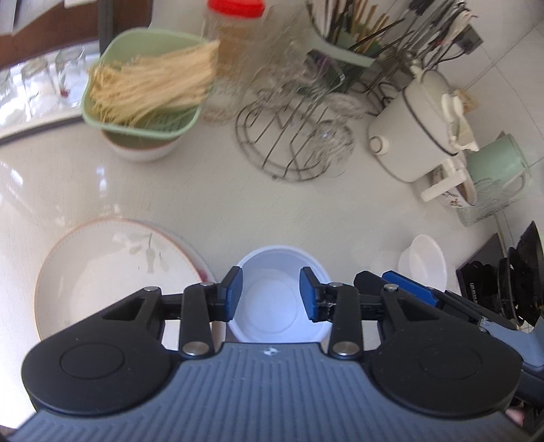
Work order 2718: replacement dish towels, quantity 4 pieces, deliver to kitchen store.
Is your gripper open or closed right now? The gripper is open.
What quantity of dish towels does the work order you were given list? 4 pieces
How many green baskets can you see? There is one green basket.
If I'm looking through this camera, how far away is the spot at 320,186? 40.1 centimeters.
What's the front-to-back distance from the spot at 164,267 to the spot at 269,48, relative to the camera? 7.0 centimeters.
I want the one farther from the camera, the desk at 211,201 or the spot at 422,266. The spot at 422,266.
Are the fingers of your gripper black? Yes, the gripper fingers are black.
